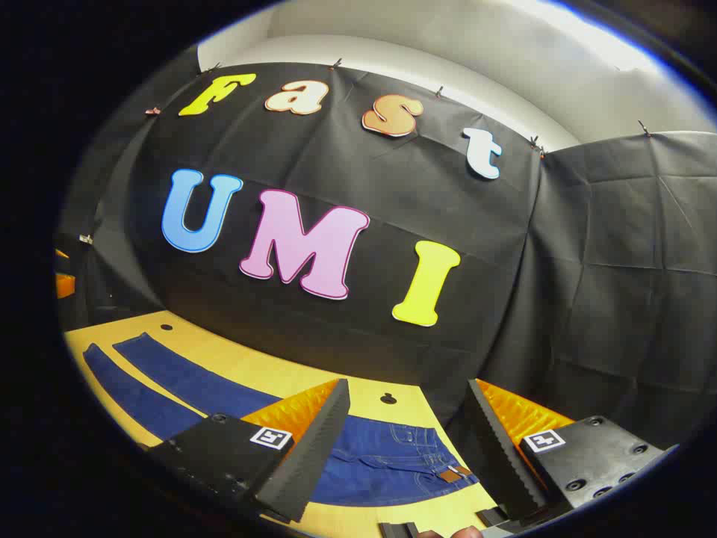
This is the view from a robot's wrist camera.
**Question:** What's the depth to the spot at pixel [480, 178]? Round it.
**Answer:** I'd estimate 79 centimeters.

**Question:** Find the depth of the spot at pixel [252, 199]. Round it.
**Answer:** Maybe 75 centimeters.

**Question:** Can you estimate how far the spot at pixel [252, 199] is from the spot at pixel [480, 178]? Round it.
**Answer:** 86 centimeters or so.

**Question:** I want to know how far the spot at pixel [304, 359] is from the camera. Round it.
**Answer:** About 77 centimeters from the camera.

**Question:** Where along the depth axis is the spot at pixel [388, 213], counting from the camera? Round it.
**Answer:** About 77 centimeters.

